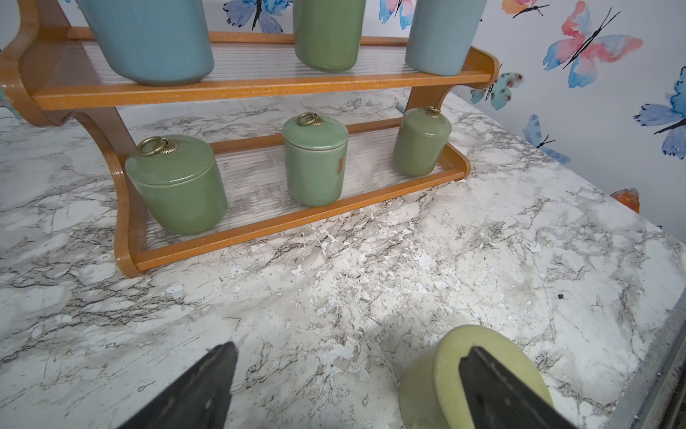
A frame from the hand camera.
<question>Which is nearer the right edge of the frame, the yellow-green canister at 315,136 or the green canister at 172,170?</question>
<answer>the yellow-green canister</answer>
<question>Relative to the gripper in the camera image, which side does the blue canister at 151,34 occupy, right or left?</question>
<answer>left</answer>
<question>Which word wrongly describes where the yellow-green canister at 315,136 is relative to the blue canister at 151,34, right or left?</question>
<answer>left</answer>
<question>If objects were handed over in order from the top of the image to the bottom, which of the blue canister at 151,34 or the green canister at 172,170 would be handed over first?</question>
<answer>the blue canister</answer>
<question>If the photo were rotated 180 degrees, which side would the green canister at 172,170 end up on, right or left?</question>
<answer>right</answer>
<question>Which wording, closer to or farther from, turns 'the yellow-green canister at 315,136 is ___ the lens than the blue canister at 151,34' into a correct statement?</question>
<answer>farther from</answer>
